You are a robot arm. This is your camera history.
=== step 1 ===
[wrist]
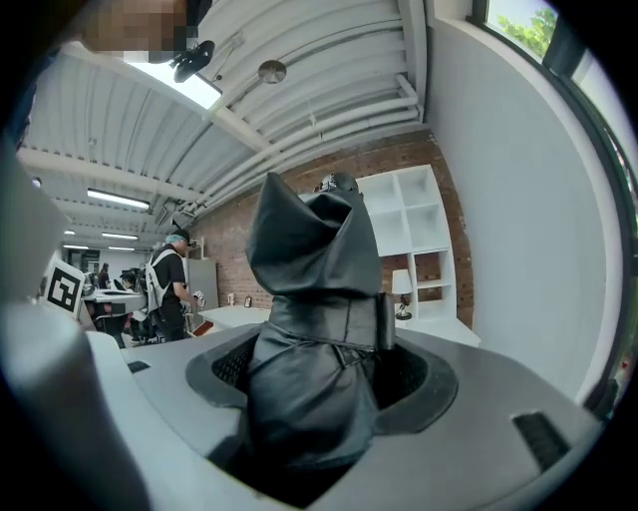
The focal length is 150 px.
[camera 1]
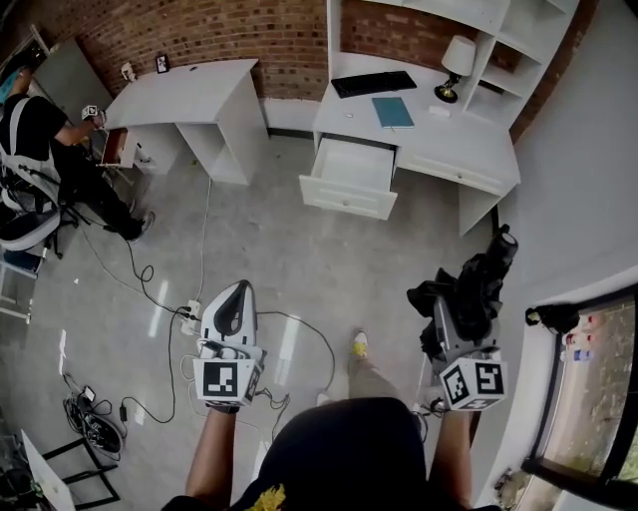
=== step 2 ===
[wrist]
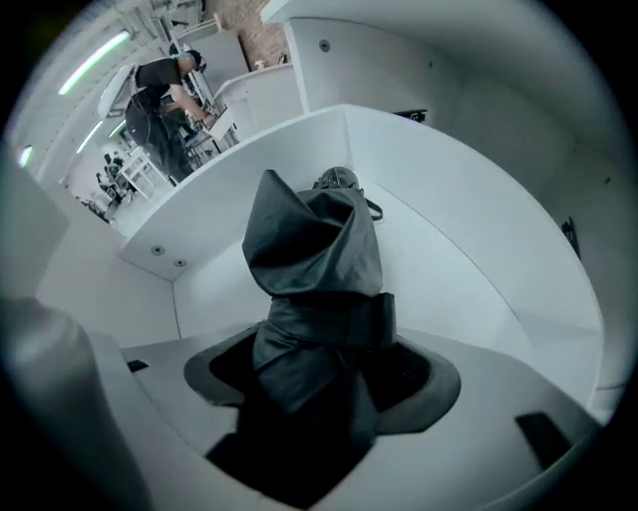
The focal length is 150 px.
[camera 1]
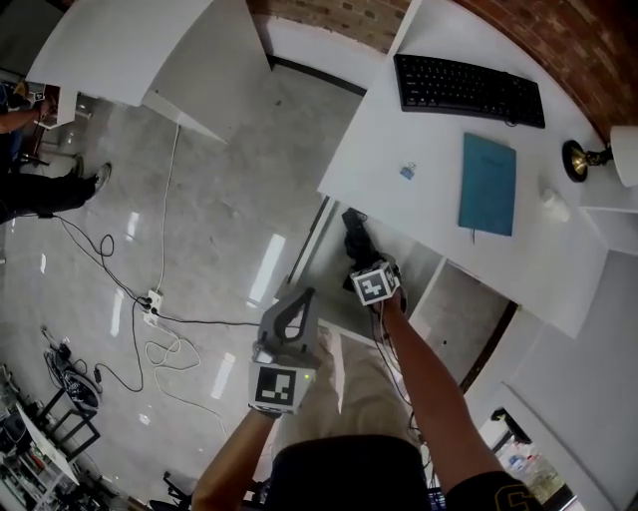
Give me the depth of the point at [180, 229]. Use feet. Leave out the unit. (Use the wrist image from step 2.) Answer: 1.1
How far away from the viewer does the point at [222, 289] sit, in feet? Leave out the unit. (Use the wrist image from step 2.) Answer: 1.1
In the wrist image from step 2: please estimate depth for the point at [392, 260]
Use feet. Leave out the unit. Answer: 1.0
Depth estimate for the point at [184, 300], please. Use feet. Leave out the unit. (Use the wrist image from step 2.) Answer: 1.1
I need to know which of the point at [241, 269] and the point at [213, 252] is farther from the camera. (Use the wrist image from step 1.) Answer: point at [213, 252]
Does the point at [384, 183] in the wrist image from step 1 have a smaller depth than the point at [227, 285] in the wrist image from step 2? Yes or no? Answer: No.
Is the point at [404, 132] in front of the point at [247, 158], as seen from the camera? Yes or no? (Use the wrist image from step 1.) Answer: Yes.
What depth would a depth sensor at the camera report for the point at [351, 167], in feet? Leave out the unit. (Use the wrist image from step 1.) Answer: 4.8
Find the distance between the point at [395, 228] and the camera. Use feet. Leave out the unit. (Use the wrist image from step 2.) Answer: 1.2
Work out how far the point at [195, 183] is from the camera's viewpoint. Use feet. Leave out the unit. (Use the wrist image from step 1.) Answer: 7.0
